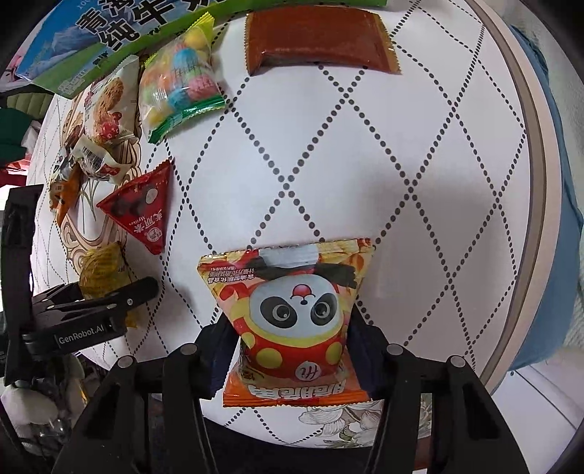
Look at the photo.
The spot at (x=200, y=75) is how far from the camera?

112 millimeters

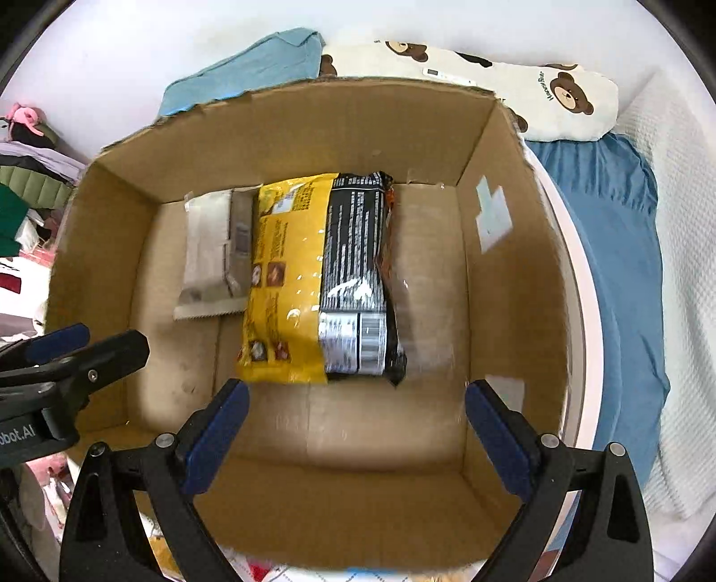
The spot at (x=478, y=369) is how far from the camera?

160 millimeters

